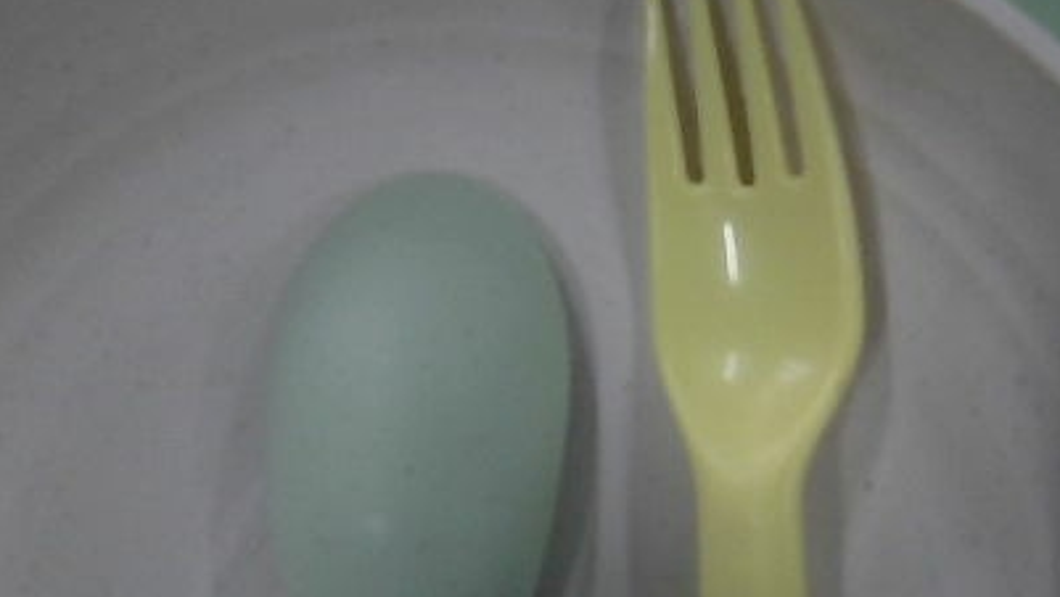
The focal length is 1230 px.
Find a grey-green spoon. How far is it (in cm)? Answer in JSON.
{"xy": [418, 450], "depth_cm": 13.9}
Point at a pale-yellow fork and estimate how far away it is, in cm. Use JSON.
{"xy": [749, 320], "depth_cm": 14.0}
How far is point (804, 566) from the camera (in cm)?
14.4
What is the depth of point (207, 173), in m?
0.15
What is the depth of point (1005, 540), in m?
0.15
